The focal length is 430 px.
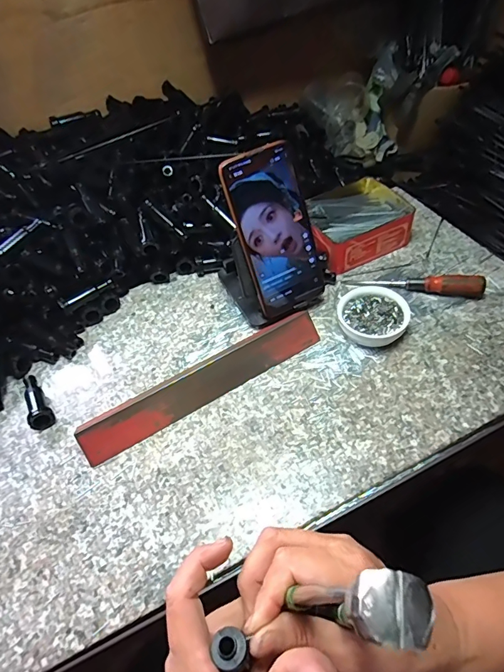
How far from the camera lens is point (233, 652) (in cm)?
21.9

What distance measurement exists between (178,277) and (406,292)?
286 millimetres

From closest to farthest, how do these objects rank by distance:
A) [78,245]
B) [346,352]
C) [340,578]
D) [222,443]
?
1. [340,578]
2. [222,443]
3. [346,352]
4. [78,245]

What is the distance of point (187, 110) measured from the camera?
0.64 m

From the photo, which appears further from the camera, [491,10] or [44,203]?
[491,10]

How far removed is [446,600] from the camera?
0.26 metres

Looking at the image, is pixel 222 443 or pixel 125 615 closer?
pixel 125 615

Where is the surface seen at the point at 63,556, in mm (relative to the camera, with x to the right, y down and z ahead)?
(-155, 182, 353)

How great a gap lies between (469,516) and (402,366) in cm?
23.0

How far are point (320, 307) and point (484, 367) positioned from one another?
182mm

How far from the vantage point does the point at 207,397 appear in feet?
1.43

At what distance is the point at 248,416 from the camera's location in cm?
42.0

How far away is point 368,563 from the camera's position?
234 millimetres

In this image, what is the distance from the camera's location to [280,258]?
0.45m

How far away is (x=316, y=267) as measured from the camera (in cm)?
47.5

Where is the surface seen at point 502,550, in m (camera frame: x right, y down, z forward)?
(0.289, 0.248, 0.495)

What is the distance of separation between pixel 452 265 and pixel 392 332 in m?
0.15

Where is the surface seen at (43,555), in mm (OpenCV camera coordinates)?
(-172, 182, 355)

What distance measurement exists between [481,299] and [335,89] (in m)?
0.46

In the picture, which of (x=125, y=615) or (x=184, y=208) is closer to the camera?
(x=125, y=615)

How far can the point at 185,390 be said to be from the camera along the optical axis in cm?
42.9

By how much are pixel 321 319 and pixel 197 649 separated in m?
0.34

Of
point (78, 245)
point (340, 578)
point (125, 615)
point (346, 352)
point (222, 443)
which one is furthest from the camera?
point (78, 245)
